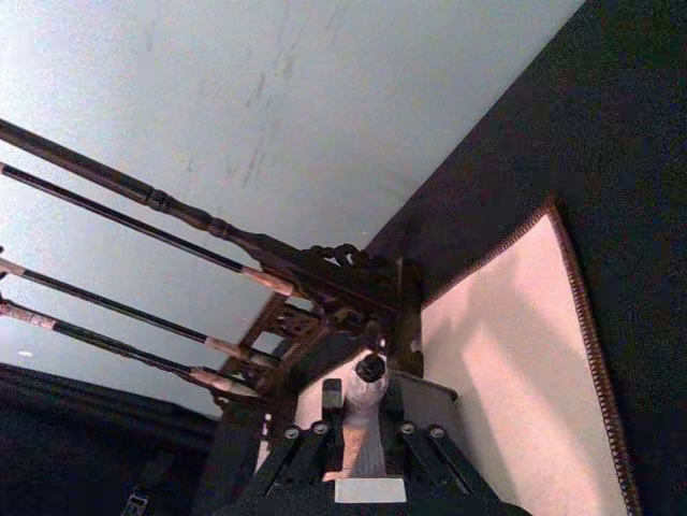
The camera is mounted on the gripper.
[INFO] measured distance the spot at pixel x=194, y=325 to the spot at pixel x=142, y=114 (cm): 41.7
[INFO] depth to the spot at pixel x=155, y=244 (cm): 57.2
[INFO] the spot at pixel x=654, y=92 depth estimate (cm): 20.2
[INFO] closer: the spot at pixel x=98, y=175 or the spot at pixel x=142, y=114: spot at pixel x=98, y=175
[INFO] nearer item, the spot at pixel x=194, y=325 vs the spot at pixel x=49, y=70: spot at pixel x=49, y=70
